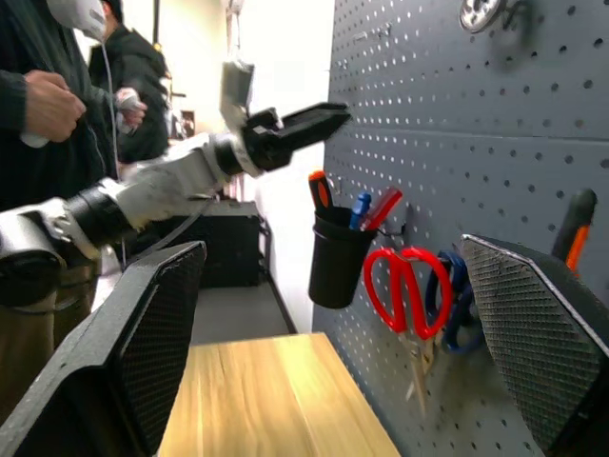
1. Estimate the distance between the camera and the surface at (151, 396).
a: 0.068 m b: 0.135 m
a
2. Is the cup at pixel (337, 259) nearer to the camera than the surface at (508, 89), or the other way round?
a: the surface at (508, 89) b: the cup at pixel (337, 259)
a
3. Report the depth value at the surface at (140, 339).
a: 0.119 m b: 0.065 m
b
